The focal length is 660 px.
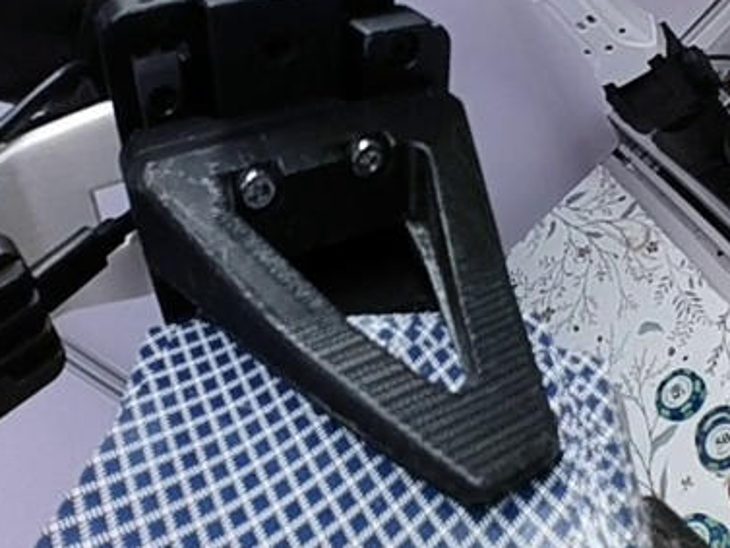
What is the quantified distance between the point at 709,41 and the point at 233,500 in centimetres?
76.9

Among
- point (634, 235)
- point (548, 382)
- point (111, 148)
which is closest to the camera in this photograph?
point (548, 382)

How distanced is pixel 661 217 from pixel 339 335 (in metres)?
0.587

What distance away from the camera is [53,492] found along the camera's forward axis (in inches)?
28.95

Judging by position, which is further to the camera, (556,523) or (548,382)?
(548,382)

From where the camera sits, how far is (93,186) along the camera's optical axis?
0.136 m

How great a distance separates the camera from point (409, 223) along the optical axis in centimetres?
12.5

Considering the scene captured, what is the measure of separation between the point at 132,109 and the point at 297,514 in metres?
0.084

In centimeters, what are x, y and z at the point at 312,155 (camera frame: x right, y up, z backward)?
(-0.9, 2.0, -11.3)

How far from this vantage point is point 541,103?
74.6cm

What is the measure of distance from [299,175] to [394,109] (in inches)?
0.97

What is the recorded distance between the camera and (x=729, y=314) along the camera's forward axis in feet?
1.510

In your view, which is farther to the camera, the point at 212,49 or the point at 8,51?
the point at 8,51

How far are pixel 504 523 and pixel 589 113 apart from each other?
76.0 centimetres

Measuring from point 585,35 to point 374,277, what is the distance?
415 mm

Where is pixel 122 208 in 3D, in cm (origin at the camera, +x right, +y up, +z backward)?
(-5.4, 1.4, -14.1)

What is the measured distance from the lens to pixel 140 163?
0.361 ft

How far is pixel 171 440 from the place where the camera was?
84mm

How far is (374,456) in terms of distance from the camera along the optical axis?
0.086 metres

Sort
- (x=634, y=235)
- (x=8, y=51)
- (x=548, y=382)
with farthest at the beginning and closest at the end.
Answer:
(x=634, y=235) → (x=8, y=51) → (x=548, y=382)

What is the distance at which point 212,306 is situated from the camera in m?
0.104

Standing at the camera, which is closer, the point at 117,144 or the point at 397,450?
the point at 397,450

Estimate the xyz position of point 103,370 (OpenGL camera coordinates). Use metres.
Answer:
(-0.383, -0.148, -0.917)
